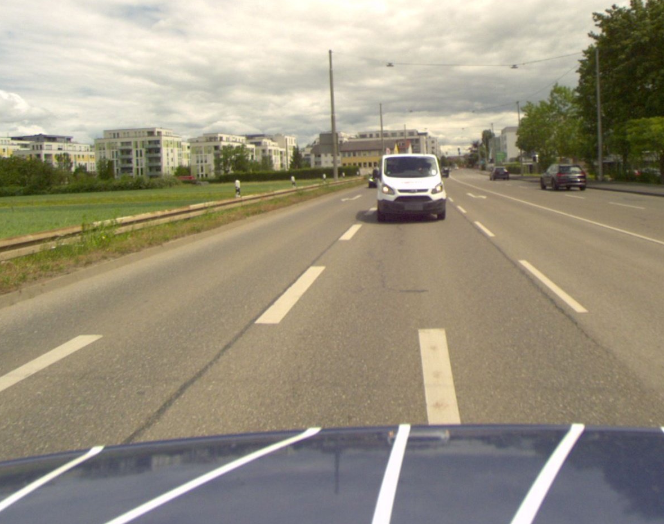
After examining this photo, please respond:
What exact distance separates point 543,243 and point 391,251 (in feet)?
10.5

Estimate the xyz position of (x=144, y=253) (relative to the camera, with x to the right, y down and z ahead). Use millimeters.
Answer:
(-3361, -233, 10163)

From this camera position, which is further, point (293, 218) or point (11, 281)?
point (293, 218)

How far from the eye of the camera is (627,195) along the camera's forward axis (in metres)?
23.2

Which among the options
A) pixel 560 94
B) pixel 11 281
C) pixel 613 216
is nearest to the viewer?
pixel 11 281

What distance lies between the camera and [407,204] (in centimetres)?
1465

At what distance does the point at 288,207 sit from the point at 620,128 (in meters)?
26.8

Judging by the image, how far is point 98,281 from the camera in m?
8.60

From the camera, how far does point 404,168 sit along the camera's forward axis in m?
16.3

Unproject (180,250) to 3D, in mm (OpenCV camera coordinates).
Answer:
(-3028, -315, 11259)

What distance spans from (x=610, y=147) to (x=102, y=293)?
3760 cm

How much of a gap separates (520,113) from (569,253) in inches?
2437

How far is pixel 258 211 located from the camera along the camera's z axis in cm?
1758

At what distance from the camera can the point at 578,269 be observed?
25.4ft

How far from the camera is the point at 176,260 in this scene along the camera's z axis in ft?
34.2

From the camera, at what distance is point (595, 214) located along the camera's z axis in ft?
50.3

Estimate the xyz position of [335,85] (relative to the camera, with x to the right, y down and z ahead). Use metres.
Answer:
(0.34, -12.99, 36.57)

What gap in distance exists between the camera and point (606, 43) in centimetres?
3539

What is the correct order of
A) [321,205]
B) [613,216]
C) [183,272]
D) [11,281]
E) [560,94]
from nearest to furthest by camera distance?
[11,281]
[183,272]
[613,216]
[321,205]
[560,94]

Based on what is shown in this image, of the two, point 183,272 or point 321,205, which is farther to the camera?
point 321,205

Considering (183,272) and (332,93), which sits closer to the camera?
(183,272)

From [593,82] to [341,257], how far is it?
40.1 meters

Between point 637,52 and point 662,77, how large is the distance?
265 cm
